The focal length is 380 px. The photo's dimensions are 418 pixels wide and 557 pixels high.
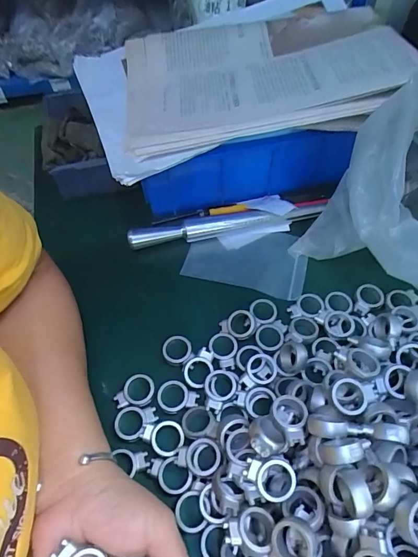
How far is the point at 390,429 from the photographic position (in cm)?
24.9

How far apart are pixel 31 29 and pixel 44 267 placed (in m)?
2.520

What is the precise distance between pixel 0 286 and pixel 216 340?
0.591 ft

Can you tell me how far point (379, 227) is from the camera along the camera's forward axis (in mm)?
263

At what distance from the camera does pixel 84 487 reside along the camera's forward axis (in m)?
0.234

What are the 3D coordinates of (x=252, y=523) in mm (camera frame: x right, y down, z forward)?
(29, 165, 257)

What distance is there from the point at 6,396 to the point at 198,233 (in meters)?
0.250

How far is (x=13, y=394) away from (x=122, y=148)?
24.9 centimetres

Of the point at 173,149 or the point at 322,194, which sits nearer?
the point at 173,149

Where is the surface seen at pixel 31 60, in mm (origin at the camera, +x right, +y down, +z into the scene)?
(-1108, -1362, 2384)

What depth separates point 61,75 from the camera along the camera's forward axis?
2350 mm

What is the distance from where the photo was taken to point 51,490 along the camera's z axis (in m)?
0.235

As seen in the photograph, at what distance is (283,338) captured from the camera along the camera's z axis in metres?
0.344

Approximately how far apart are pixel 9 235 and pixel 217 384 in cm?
19.9

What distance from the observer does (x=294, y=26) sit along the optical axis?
422mm

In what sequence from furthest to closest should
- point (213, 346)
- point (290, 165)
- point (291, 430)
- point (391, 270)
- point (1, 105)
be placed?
point (1, 105) > point (290, 165) > point (213, 346) > point (391, 270) > point (291, 430)

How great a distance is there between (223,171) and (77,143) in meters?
0.176

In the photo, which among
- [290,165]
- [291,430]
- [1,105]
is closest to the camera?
[291,430]

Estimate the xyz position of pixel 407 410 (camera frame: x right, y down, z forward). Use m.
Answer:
(0.155, 0.103, 0.298)

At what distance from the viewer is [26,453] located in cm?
22.0

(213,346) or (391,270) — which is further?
(213,346)

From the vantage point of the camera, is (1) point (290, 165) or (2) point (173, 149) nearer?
(2) point (173, 149)

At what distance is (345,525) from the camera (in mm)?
229
